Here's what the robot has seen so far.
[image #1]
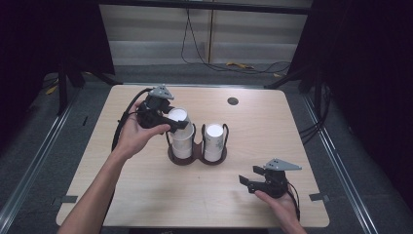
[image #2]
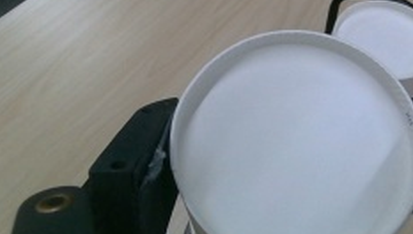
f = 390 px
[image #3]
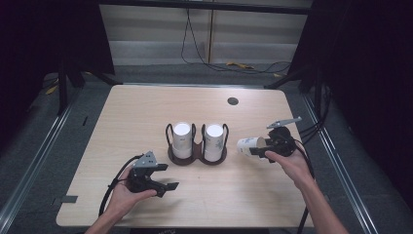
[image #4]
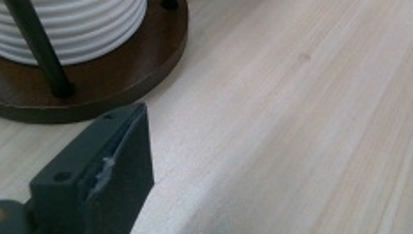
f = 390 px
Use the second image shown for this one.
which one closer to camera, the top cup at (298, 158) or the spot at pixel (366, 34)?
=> the top cup at (298, 158)
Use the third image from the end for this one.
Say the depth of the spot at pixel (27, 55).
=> ~39.0 cm
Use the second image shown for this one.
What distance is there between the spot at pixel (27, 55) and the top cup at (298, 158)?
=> ~36.8 cm
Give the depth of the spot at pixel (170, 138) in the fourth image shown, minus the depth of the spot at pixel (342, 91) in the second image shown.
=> 7.1 cm
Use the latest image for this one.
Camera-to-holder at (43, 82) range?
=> ~15.7 cm
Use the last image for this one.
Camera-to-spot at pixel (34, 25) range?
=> ~12.2 cm
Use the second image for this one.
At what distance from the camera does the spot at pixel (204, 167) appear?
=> ~8.3 cm
